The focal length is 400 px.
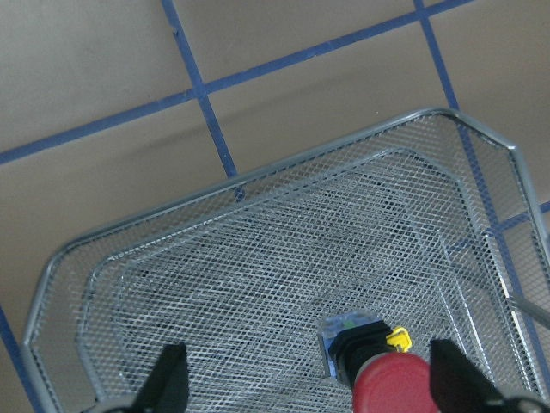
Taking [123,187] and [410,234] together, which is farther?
[410,234]

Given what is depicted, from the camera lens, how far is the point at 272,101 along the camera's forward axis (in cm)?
38.7

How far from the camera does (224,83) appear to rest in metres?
0.380

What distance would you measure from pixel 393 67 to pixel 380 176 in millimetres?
112

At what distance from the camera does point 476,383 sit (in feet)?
0.372

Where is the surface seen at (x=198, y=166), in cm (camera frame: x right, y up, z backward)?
(-7.4, 3.8, -37.7)

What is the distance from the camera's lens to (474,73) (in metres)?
0.416

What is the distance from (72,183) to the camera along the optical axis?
362 millimetres

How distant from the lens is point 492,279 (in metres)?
0.296

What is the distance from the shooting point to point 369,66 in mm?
400

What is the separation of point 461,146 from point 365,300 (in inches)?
7.41

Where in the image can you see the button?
(379, 372)

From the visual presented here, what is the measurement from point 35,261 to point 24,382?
0.109 meters

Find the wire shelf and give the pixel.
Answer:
(257, 283)

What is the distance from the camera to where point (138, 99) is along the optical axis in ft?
1.211

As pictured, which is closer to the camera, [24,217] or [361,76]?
[24,217]

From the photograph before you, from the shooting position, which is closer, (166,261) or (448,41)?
(166,261)

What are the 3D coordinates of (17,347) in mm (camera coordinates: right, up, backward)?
(-232, -126, -355)

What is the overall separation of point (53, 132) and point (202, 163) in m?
0.134
